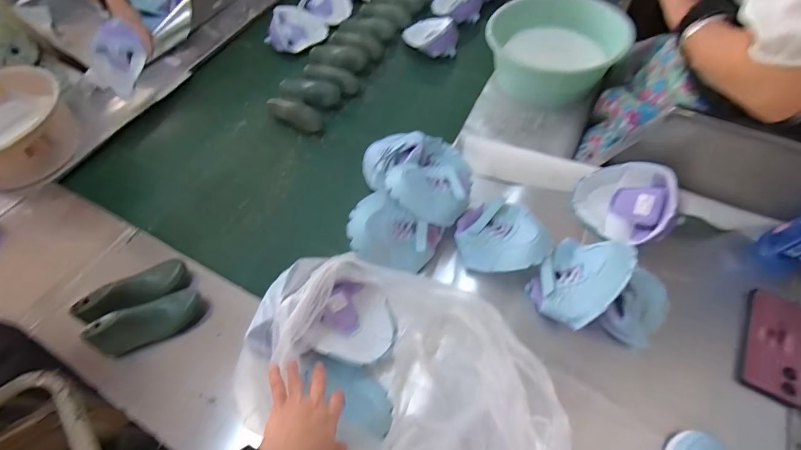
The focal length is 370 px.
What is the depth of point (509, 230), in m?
0.644
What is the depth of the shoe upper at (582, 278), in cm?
58.3
